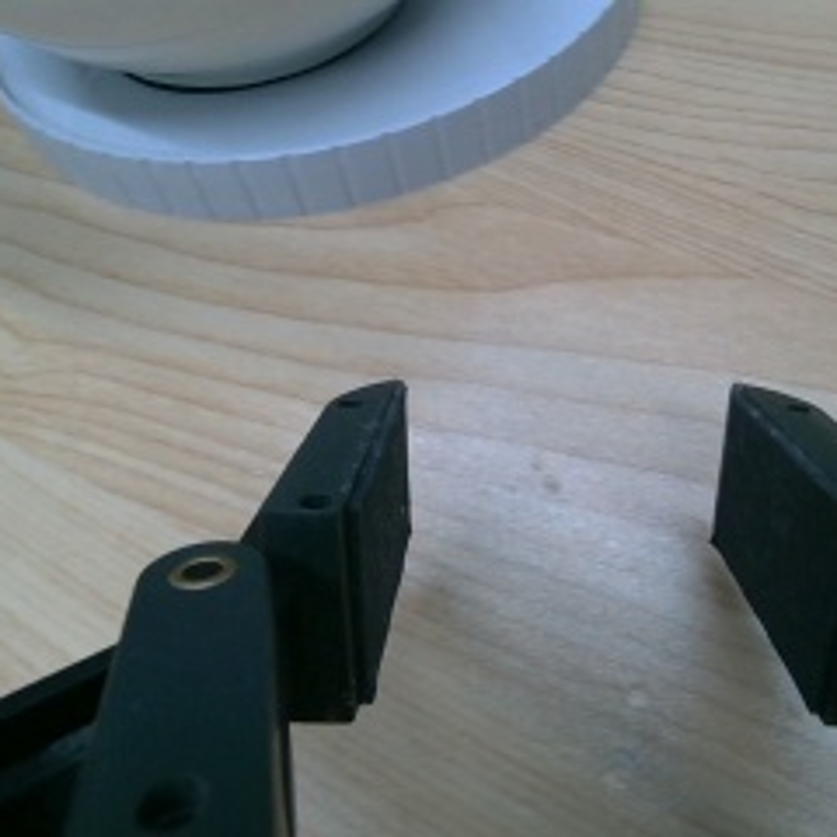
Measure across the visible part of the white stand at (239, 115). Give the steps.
Real size ≈ 12.2 cm
Endpoints: (26, 130), (587, 93)
Apparent size = √((587 − 26)² + (130 − 93)²) = 562 px
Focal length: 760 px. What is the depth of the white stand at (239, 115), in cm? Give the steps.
Depth = focal length × real size ÷ apparent size = 760 × 12.2 ÷ 562 = 16.5 cm
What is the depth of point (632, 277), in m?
0.143
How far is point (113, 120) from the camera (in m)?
0.162
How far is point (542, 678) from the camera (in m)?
0.106
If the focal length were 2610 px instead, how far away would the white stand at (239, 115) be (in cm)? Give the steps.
Depth = focal length × real size ÷ apparent size = 2610 × 12.2 ÷ 562 = 56.7 cm
